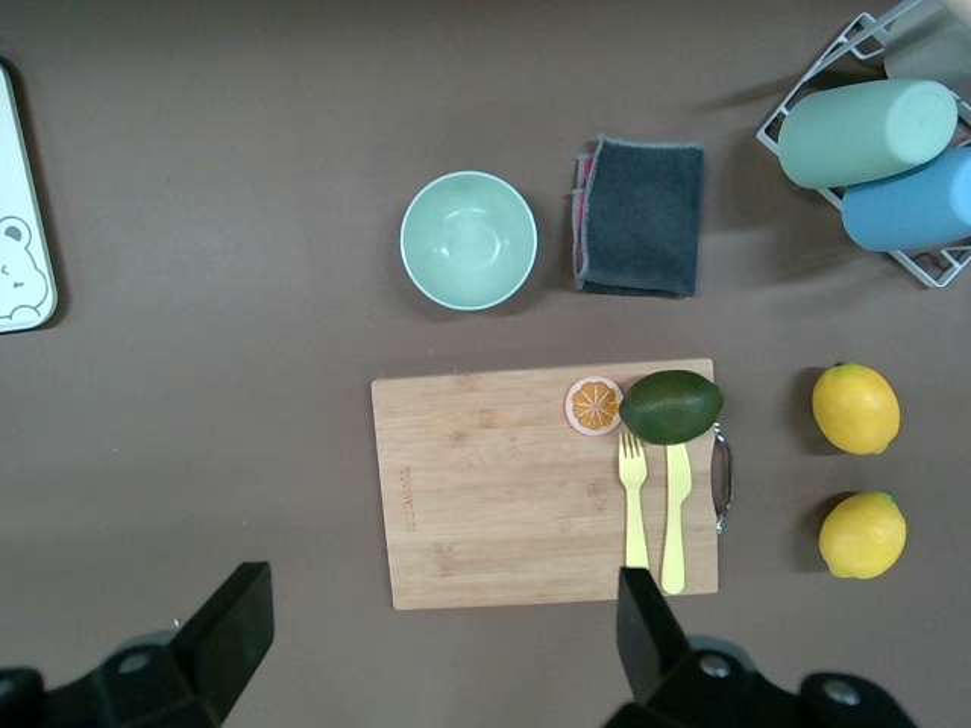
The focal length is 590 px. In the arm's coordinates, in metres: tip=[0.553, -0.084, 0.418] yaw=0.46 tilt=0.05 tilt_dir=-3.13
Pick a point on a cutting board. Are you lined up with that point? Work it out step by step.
Cutting board: at (501, 486)
Spot straight below the gripper: (494, 389)
Offset right in the image ≈ 0.006 m
Offset up in the image ≈ -0.097 m
Image right, in the arm's axes = (cos(yaw), sin(yaw)) = (cos(0.46), sin(0.46)) = (0.896, 0.444)
Image up, in the arm's axes = (-sin(yaw), cos(yaw)) = (-0.444, 0.896)
Move = offset right · image right + offset up · image up = 0.006 · (0.896, 0.444) + (-0.097) · (-0.444, 0.896) = (0.048, -0.084) m
Goal = tip + move = (0.553, -0.084) + (0.048, -0.084) = (0.601, -0.168) m
Length of the move = √(0.048² + (-0.084)²) = 0.097 m
Lined up (within 0.02 m)? 0.097 ≥ 0.02, so no
